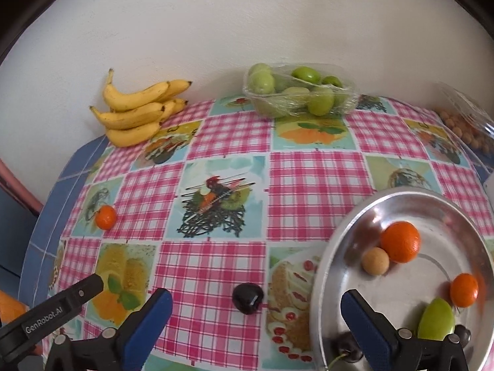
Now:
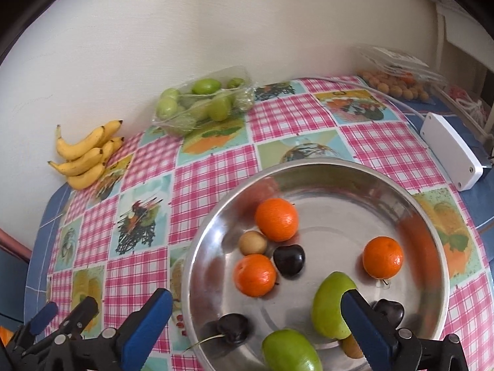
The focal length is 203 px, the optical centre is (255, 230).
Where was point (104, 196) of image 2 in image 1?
[159, 160]
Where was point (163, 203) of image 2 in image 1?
[256, 187]
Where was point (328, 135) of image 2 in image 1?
[423, 166]
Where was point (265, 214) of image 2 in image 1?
[396, 236]
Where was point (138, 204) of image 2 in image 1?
[216, 180]
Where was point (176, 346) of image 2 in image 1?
[268, 363]
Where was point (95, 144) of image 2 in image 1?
[154, 99]
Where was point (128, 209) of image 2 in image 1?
[200, 183]
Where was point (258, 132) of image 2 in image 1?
[363, 142]
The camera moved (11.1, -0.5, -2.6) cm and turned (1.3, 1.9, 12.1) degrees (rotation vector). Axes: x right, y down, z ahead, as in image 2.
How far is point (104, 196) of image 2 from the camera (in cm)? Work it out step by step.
In image 1: (159, 160)
Lens distortion: too large to triangulate
Estimated depth ≈ 31.3 cm
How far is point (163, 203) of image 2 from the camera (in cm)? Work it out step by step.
In image 1: (256, 187)
Lens distortion: too large to triangulate
Estimated depth ≈ 26.0 cm
